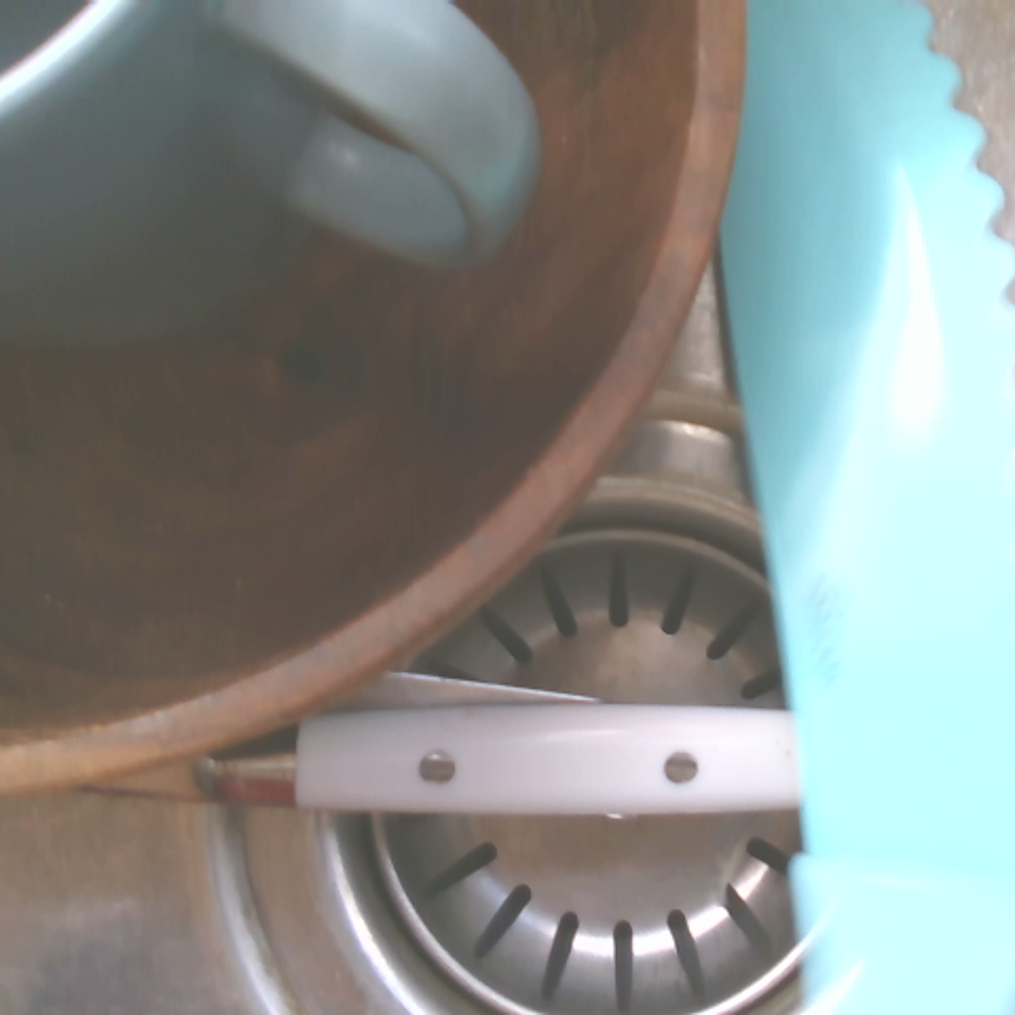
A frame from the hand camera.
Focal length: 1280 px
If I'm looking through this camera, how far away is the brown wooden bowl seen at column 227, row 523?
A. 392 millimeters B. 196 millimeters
B.
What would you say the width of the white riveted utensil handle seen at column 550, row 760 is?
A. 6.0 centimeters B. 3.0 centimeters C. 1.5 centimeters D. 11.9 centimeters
C.
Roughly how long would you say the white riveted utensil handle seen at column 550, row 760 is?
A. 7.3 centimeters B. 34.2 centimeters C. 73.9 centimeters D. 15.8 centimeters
A.
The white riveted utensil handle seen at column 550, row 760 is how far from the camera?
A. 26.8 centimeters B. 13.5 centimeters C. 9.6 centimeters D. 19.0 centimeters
D.
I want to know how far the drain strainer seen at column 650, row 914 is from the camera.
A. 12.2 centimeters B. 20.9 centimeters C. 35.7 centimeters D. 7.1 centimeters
B.
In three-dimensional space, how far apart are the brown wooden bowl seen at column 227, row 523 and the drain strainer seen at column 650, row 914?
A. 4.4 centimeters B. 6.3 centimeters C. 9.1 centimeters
C.
